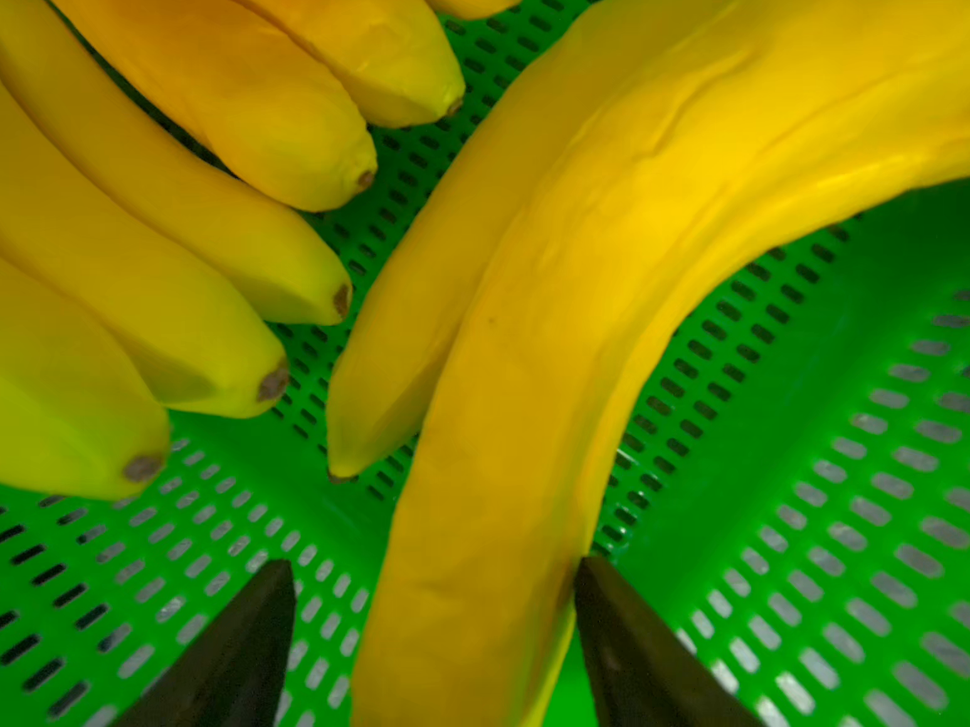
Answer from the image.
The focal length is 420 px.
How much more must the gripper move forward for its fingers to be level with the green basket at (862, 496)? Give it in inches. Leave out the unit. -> 1.1
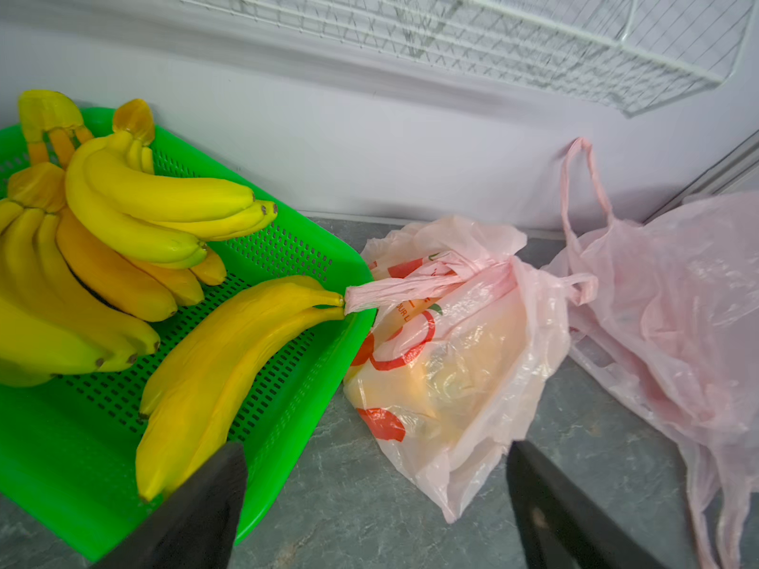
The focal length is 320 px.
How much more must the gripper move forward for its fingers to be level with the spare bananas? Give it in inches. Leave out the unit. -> 5.9
